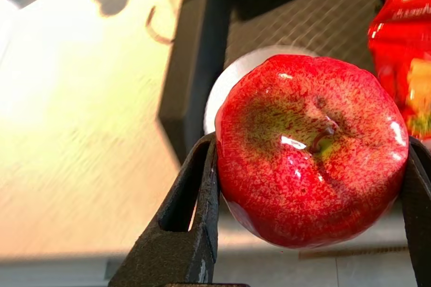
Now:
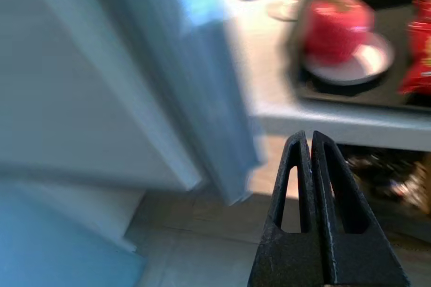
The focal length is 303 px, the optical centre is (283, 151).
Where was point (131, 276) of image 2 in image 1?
out of view
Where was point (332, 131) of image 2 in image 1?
hidden
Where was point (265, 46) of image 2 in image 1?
[148, 94]
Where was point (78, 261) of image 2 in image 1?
out of view
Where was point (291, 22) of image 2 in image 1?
[181, 39]
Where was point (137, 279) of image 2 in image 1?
out of view
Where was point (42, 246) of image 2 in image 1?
out of view
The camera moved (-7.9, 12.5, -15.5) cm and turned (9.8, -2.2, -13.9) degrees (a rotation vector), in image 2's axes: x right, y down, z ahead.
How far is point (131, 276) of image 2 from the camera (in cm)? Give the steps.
In image 1: out of view, so can't triangulate
Estimated depth ≈ 103.4 cm
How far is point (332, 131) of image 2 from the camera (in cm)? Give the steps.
In image 1: hidden, so can't triangulate
Estimated depth ≈ 38.5 cm
